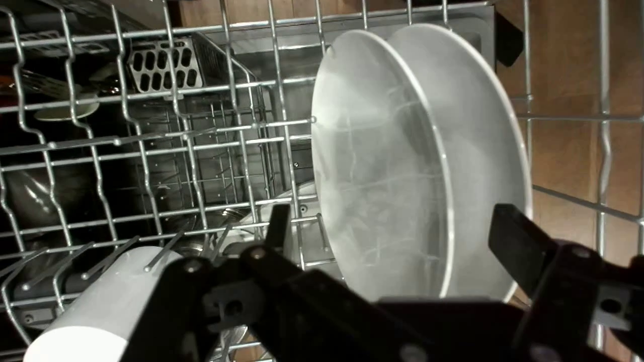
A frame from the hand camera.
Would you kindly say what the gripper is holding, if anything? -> Nothing that can be seen
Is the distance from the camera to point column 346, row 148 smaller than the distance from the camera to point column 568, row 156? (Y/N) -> Y
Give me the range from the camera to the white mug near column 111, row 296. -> 243mm
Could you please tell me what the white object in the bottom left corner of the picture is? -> It appears to be a white cup or mug lying tilted on the wire rack.
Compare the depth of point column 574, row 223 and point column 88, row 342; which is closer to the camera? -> Point column 88, row 342
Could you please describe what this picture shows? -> A dark gripper is positioned over a wire dishwasher rack that holds two pale plates and a white cup, with a wooden floor visible at the right.
